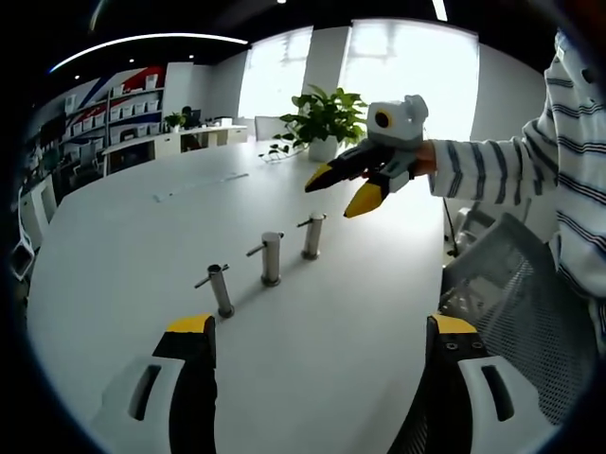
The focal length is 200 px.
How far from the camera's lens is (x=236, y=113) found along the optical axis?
361.8 centimetres

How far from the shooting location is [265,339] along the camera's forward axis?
17.0 cm

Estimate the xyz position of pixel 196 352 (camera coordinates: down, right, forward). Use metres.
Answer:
(0.053, -0.051, 0.062)

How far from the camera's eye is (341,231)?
0.368 metres

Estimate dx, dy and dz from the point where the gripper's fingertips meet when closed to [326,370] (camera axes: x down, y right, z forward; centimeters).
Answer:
(7.3, 0.7, 3.4)

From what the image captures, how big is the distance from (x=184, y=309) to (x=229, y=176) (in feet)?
1.542

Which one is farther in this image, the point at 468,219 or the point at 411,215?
the point at 468,219

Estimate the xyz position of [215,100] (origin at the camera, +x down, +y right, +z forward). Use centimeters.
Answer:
(-332.1, -257.9, 384.6)

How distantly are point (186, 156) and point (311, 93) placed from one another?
2.423 metres

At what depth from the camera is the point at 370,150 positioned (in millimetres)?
258

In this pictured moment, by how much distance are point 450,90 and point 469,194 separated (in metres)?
2.334

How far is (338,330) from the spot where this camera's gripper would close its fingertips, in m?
0.093

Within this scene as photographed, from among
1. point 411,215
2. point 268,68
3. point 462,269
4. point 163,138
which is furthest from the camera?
point 268,68

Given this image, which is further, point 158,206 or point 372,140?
point 158,206

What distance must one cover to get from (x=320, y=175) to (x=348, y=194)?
0.317 m

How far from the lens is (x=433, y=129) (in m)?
1.785

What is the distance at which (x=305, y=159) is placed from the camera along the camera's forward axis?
879 mm

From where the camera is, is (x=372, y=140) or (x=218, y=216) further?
(x=218, y=216)

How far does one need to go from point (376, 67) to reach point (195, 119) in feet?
10.499

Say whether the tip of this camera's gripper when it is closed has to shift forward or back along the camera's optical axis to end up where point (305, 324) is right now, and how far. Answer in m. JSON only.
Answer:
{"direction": "forward", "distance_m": 0.077}

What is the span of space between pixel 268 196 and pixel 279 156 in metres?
0.487

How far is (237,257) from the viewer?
0.263 metres

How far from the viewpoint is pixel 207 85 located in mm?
3754

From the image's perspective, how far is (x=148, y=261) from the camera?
0.214 m

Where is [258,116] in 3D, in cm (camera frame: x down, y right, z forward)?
(-98.4, -49.2, 148.6)

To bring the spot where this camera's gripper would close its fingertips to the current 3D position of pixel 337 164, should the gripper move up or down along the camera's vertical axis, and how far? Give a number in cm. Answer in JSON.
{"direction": "up", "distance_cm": 14.6}

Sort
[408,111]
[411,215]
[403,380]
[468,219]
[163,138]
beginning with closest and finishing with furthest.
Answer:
[403,380] < [408,111] < [411,215] < [468,219] < [163,138]
